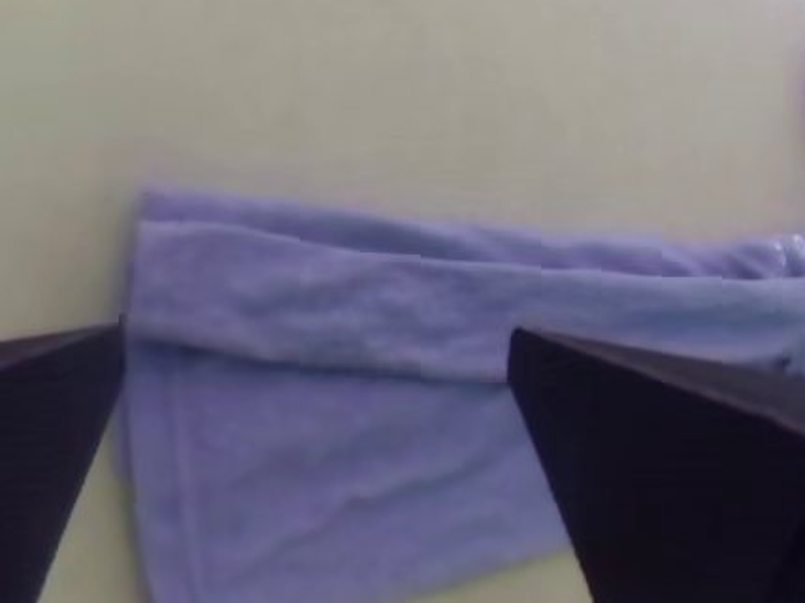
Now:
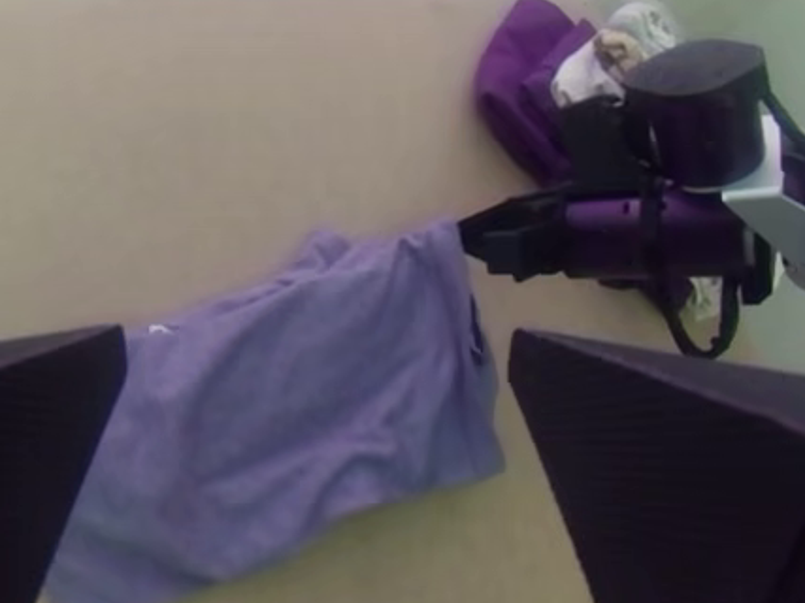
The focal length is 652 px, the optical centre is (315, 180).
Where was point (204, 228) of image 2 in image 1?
[653, 136]
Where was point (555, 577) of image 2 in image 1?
hidden
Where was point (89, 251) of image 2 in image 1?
[566, 121]
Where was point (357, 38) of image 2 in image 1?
[747, 2]
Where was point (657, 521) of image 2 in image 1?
on the gripper
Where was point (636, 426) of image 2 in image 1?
on the gripper
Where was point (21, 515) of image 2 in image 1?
on the gripper
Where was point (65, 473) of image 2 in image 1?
on the gripper
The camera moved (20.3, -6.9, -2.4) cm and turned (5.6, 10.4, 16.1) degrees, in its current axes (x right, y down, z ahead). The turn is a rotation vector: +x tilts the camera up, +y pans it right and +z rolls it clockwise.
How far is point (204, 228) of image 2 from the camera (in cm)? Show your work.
In image 1: (653, 136)
Lens distortion: too large to triangulate
Estimated depth ≈ 42.2 cm
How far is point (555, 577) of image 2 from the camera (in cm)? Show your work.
In image 1: hidden, so can't triangulate
Estimated depth ≈ 41.9 cm
